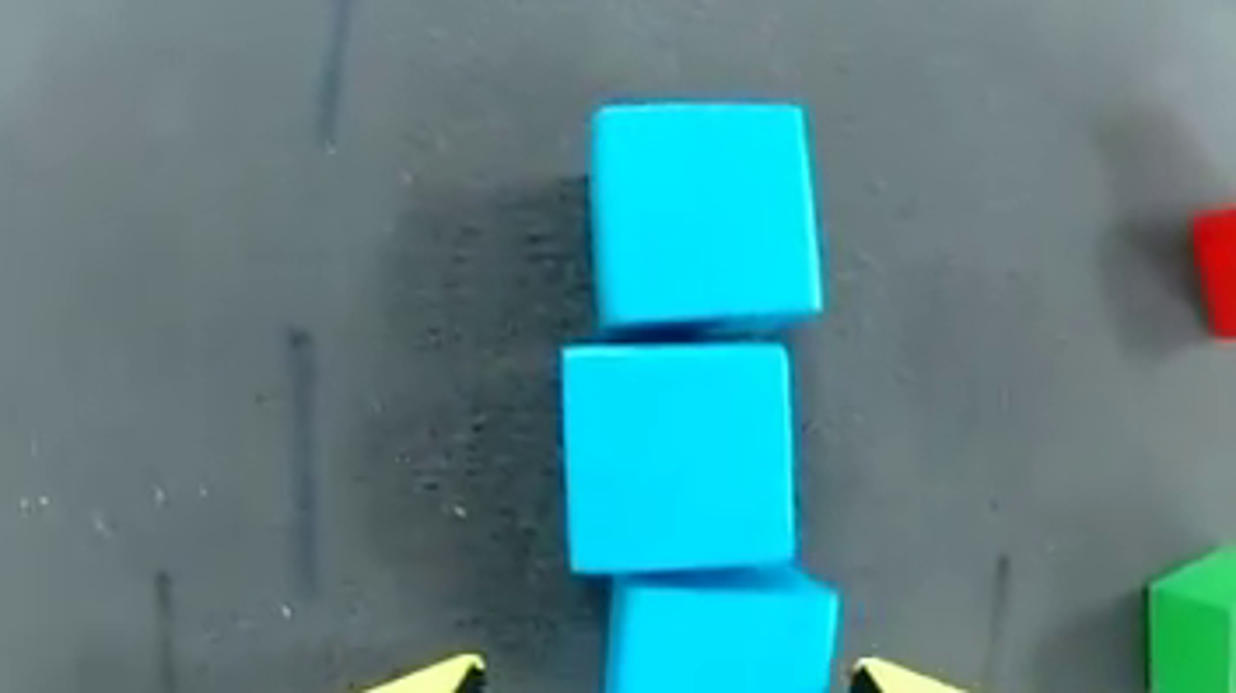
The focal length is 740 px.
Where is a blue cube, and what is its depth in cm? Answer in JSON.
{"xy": [709, 222], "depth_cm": 9.6}
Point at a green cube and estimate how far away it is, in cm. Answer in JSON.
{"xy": [1230, 614], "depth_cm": 11.0}
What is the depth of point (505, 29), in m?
0.123
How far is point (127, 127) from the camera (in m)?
0.113
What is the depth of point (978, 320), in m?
0.132
